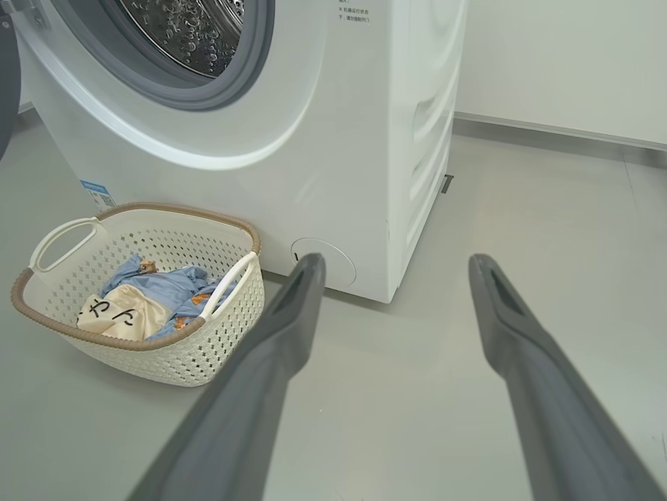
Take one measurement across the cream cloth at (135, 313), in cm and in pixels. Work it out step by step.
Actual size: about 11.5 cm
Edge pixels: (85, 303), (166, 320)
Size in the image = sqrt((166 - 85)^2 + (320 - 303)^2) = 83 px
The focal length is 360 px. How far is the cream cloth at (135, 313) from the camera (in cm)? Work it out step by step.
Distance = focal length * actual size / size in the image = 360 * 11.5 / 83 = 49.9 cm
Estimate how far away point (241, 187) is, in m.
0.520
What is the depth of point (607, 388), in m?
0.517
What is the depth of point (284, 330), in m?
0.084
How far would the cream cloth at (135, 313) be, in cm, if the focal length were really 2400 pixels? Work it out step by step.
Distance = focal length * actual size / size in the image = 2400 * 11.5 / 83 = 332.5 cm
